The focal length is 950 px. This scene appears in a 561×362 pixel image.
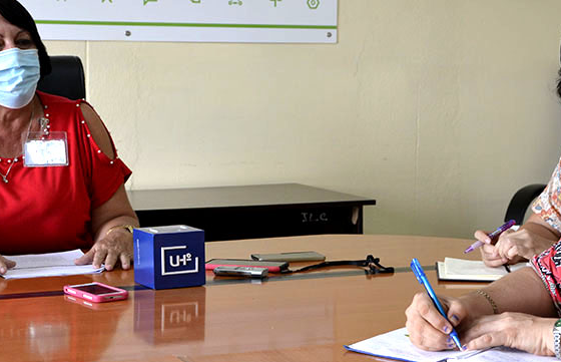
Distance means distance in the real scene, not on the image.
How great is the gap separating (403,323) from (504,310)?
0.19 m

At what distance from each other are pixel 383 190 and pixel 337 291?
2.30m

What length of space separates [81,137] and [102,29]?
115 cm

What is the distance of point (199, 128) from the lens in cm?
396

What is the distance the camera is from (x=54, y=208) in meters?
2.61

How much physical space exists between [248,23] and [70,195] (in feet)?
5.15

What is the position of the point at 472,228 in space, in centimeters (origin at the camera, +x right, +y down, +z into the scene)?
(91, 22, 451)

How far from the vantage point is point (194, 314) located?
1844mm

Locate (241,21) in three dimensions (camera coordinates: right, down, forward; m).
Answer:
(-0.16, -0.66, 3.97)

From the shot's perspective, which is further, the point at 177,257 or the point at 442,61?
the point at 442,61

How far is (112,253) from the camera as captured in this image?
231 cm

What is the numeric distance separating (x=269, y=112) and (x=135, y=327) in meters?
2.41

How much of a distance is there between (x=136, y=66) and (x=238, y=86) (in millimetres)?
436

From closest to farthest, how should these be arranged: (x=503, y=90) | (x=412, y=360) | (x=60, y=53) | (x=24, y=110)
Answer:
(x=412, y=360), (x=24, y=110), (x=60, y=53), (x=503, y=90)

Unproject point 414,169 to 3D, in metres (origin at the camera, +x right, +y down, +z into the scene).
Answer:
(0.61, -0.05, 4.36)

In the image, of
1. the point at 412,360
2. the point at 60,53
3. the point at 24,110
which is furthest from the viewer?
the point at 60,53

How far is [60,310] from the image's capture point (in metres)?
1.87

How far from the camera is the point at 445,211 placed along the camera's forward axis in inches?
175

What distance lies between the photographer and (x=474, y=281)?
2.17 metres

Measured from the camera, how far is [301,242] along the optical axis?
8.84 ft

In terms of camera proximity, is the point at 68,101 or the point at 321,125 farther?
the point at 321,125

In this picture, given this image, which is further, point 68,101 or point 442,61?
point 442,61

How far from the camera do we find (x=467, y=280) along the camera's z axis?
2.17 metres
